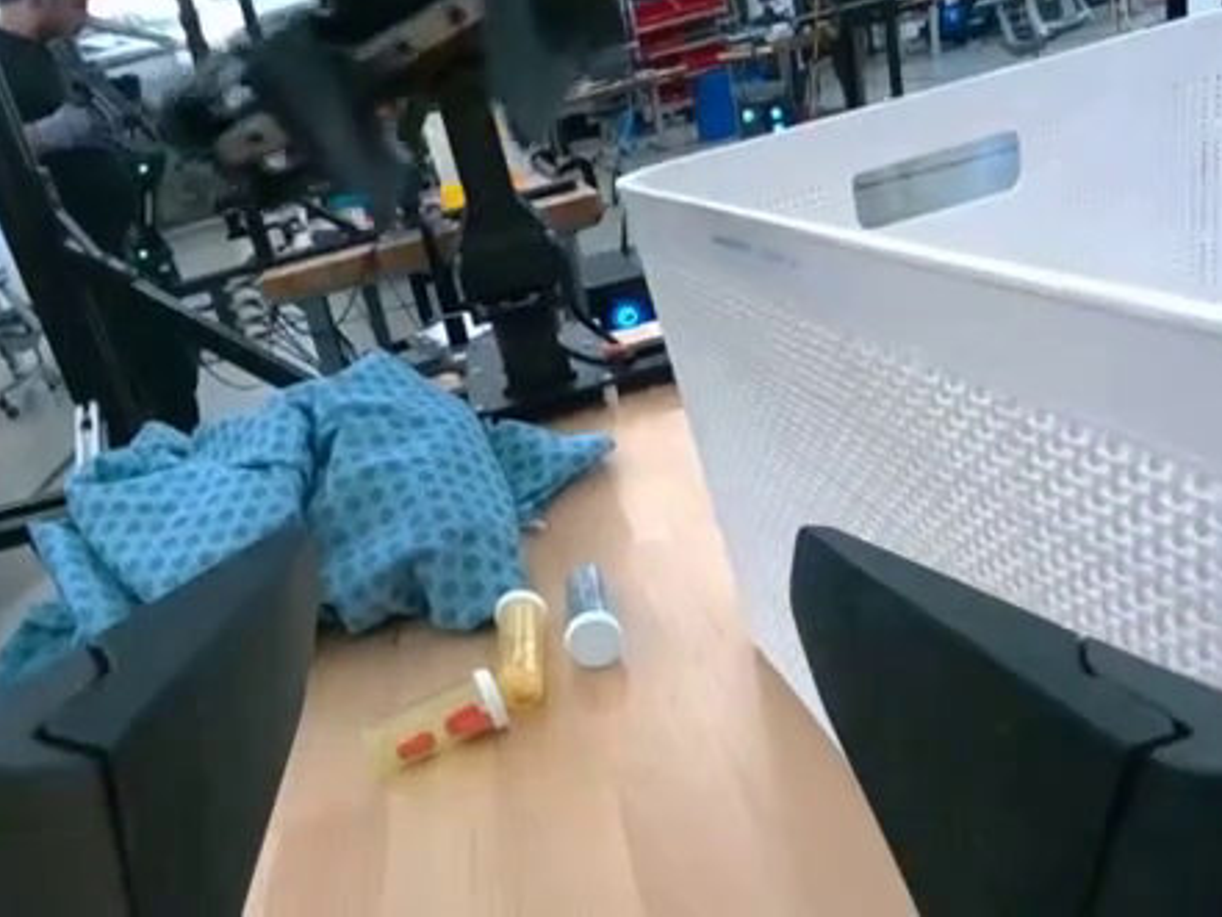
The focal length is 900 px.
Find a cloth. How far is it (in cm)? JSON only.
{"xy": [364, 455], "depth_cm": 52.3}
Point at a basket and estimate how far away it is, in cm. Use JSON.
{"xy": [1029, 380], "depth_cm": 15.0}
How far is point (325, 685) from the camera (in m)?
0.470
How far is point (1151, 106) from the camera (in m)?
0.392
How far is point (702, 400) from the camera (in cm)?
33.4
